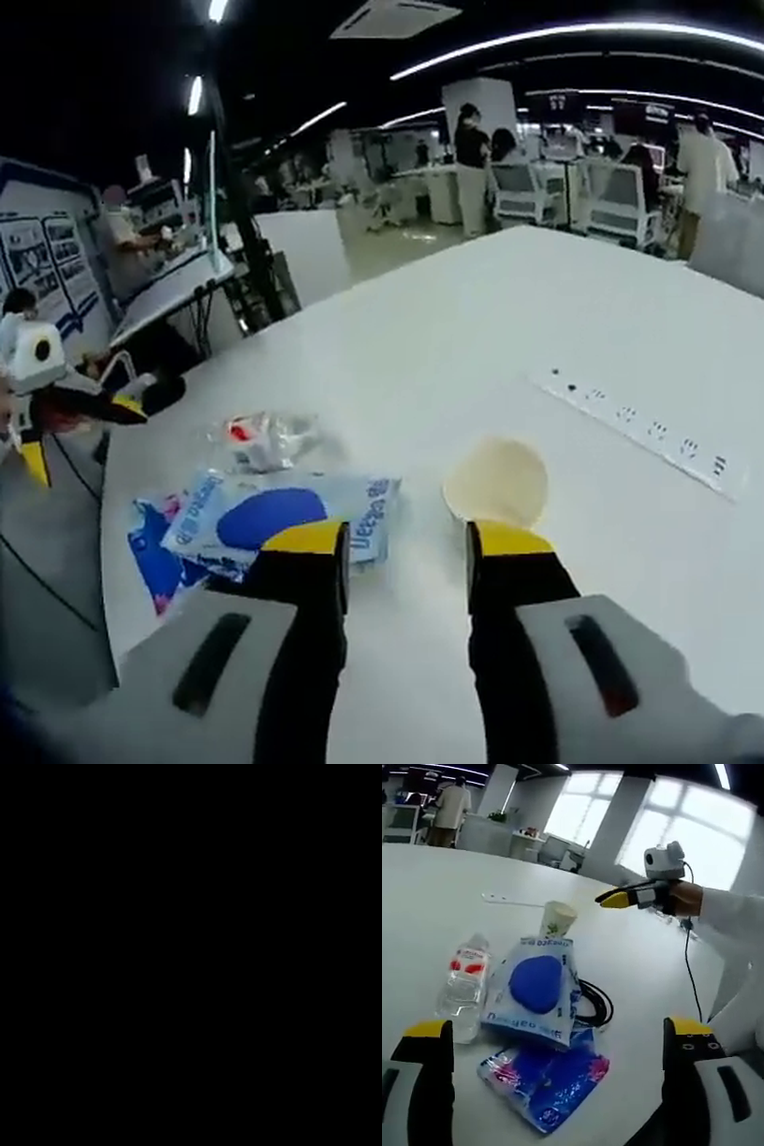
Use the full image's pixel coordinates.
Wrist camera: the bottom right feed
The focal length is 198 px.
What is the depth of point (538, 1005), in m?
0.243
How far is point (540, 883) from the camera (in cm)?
83.7
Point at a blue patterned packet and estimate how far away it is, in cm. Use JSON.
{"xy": [545, 1076], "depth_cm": 16.4}
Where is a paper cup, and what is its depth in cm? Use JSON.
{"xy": [557, 918], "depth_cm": 40.0}
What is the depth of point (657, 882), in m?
0.325
